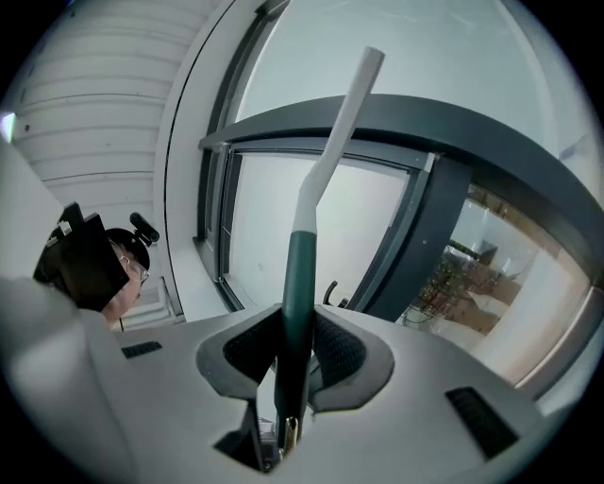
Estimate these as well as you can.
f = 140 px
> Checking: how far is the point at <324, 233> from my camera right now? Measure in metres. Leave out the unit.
0.415
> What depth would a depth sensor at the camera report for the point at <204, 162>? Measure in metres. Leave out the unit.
1.051
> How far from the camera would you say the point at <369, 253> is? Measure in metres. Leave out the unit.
0.332
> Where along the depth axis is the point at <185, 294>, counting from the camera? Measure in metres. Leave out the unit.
0.734
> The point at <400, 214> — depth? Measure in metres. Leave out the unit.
0.230
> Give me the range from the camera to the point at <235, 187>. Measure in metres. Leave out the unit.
0.719
